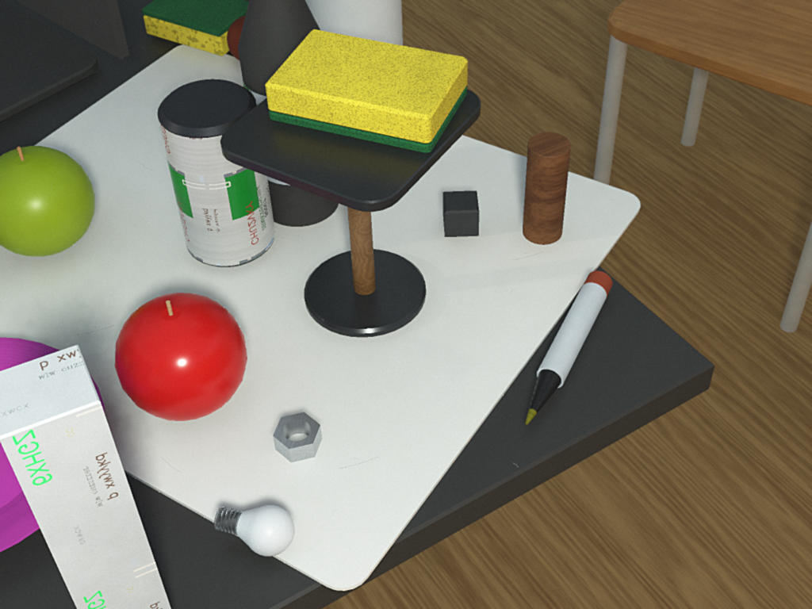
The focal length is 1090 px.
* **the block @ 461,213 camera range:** 0.789 m
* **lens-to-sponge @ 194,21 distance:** 0.989 m
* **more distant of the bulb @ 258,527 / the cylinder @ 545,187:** the cylinder
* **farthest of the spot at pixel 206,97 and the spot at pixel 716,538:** the spot at pixel 716,538
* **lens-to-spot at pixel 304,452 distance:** 0.657 m
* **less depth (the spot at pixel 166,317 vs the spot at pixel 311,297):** the spot at pixel 166,317
